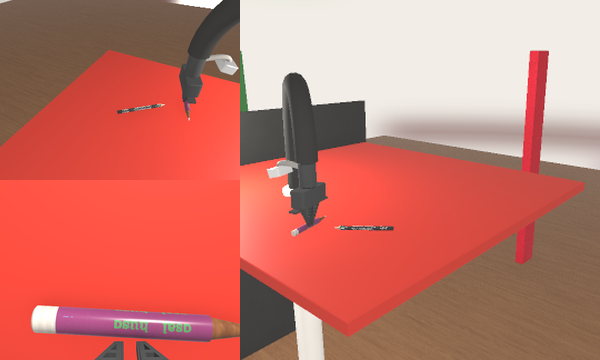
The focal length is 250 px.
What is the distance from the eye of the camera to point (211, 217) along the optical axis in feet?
0.431

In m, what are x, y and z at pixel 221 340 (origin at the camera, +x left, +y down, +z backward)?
(-0.060, 0.042, -0.148)

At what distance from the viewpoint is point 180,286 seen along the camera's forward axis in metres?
0.141

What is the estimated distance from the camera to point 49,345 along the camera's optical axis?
0.150m

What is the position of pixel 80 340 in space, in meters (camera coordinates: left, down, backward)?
(0.023, 0.042, -0.149)

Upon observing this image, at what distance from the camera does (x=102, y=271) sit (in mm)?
139

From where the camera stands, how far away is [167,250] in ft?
0.446

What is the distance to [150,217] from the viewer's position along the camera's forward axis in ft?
0.433

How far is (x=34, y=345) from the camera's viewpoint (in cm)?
15.0

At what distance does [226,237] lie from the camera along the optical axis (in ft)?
0.439

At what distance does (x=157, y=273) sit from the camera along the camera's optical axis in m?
0.139

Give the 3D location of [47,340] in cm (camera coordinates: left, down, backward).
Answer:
(4.3, 4.2, -14.9)

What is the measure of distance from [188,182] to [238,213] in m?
0.031

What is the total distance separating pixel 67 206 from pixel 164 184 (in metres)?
0.051
